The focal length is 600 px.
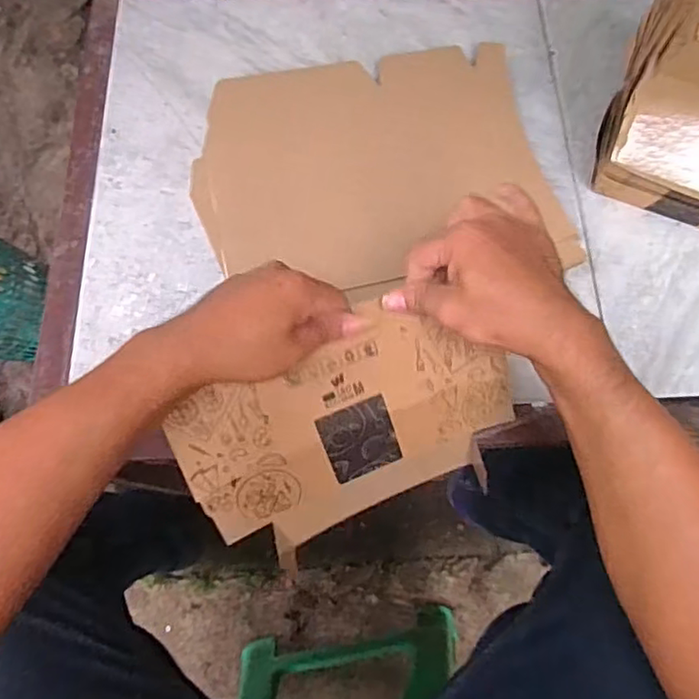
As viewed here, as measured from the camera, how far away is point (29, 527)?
32.7cm

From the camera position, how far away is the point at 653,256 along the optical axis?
584 mm

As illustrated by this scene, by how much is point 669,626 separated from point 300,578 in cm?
84.4

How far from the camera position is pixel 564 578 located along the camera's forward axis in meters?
0.500

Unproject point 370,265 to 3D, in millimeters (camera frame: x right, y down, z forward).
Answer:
(21, -85, 578)

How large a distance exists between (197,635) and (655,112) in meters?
1.051

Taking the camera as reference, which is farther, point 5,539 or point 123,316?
point 123,316

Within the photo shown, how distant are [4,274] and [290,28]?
730mm

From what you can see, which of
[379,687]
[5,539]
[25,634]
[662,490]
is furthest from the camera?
[379,687]

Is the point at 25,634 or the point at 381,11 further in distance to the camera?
the point at 381,11

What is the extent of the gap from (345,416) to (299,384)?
43 millimetres

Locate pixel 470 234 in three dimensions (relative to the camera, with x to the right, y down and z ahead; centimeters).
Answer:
(7.9, -7.6, 37.9)

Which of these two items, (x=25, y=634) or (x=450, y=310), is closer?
(x=450, y=310)

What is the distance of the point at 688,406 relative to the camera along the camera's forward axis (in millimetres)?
570

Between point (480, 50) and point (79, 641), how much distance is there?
69.3cm

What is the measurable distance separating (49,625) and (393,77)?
2.004 feet

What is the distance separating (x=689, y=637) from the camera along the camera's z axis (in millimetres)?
347

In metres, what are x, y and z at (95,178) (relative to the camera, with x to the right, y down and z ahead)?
(-0.257, -0.177, 0.605)

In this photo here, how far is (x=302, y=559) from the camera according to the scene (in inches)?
43.78

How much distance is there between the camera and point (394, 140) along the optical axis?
2.036 ft

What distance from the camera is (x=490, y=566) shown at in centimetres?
109.2

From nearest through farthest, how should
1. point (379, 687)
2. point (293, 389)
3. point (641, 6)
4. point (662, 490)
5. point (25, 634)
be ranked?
point (662, 490), point (293, 389), point (25, 634), point (641, 6), point (379, 687)

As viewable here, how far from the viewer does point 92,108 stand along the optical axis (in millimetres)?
638
